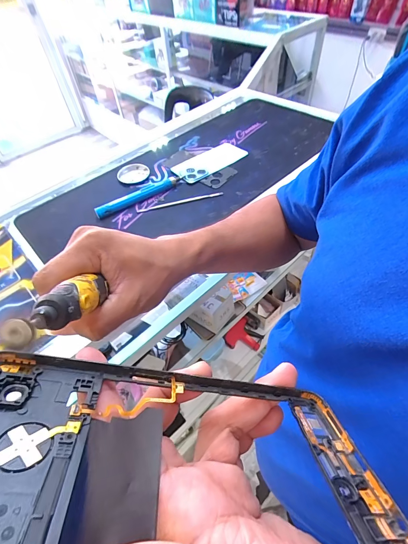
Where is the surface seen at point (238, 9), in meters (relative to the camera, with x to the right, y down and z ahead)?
(0.163, -1.245, 1.340)

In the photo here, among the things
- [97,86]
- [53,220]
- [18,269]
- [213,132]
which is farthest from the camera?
[97,86]

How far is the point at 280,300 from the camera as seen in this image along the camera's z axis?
3.773 feet

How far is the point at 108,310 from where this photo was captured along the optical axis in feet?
0.664

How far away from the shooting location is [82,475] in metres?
0.093

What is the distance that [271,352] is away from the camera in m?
0.348

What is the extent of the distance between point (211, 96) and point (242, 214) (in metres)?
1.665

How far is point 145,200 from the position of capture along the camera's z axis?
529mm

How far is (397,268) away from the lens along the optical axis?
0.174 m

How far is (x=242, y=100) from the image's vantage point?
2.647 feet

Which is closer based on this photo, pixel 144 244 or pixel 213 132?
pixel 144 244

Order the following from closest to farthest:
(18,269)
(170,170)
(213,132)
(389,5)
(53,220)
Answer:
1. (18,269)
2. (53,220)
3. (170,170)
4. (213,132)
5. (389,5)

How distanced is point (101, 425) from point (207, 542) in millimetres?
53

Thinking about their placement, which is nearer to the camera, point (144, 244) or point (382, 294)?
point (382, 294)

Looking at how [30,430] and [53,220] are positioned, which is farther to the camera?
[53,220]

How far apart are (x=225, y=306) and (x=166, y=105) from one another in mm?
1838

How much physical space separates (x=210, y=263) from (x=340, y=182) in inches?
5.67

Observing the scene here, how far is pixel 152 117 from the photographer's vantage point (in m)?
2.068

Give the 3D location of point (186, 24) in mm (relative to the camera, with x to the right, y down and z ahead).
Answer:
(-81, -1177, 1343)

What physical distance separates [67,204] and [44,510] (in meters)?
0.549

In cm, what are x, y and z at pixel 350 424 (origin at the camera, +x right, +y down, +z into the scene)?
(10.2, 10.6, 19.7)

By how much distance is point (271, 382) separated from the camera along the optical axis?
15.2 centimetres

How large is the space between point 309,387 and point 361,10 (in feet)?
8.274
